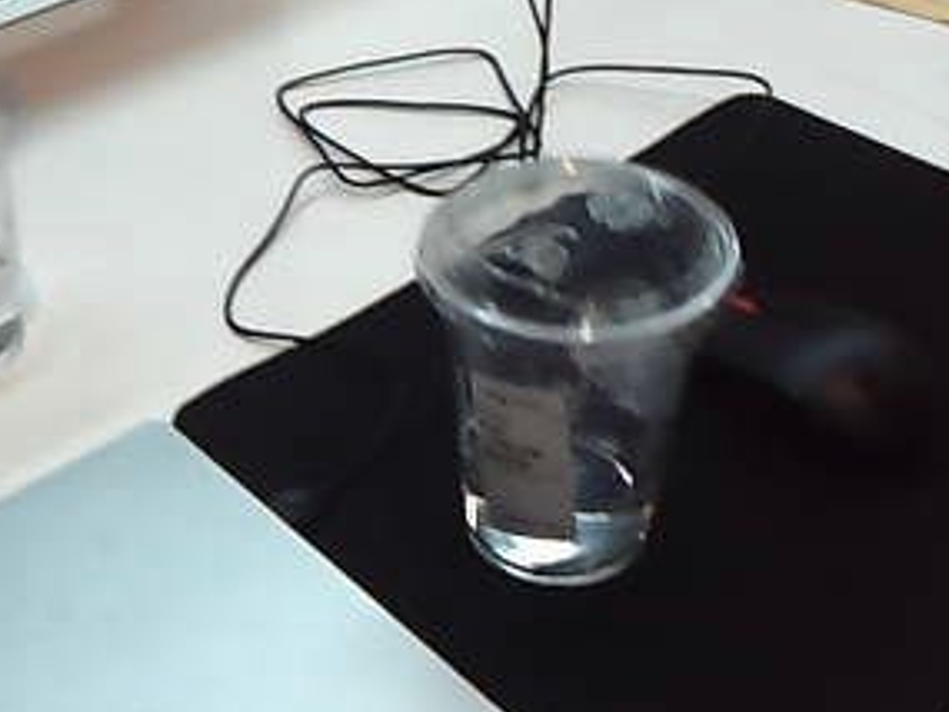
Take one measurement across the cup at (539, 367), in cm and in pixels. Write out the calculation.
Physical size ≈ 13.6 cm
Opposite edges: (478, 546), (611, 162)
Size in the image = √((611 - 478)² + (546 - 162)²) = 406 px
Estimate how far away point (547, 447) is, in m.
0.465
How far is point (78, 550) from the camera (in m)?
0.520
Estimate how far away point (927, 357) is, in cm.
59.6
